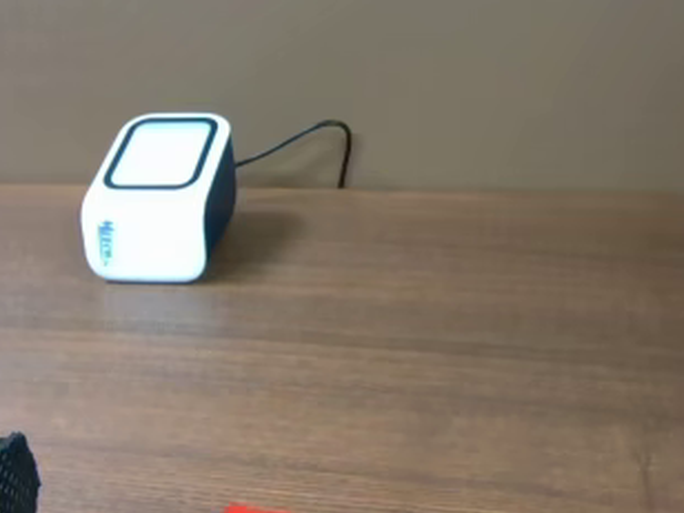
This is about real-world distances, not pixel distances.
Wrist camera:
How long would a straight line from the point at (378, 138) to the point at (198, 129) be? Answer: About 15.7 cm
Please report the distance between the lens and the point at (580, 203). Answer: About 58.6 cm
From the camera's point of view, is the point at (21, 469) or the point at (378, 138) farther away? Answer: The point at (378, 138)
From the camera's point of view, is the point at (198, 129) more than 40 cm away? Write 1 for yes and 0 for no. Answer: 1
Depth reading at the point at (369, 220)? Answer: About 58.4 cm
What is the distance between the camera and the point at (267, 214)? Answer: About 60.6 cm
distance from camera to the point at (562, 343)? Answer: About 42.4 cm
From the point at (369, 220), how far is the point at (562, 343)? Answer: About 20.9 cm
